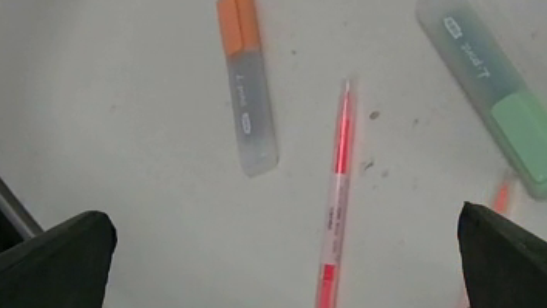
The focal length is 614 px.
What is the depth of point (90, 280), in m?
0.133
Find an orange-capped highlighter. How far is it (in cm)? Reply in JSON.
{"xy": [246, 81], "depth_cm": 37.0}
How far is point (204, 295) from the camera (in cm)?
37.2
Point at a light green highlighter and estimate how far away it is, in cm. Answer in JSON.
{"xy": [500, 89], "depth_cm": 27.6}
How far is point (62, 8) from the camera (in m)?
0.517
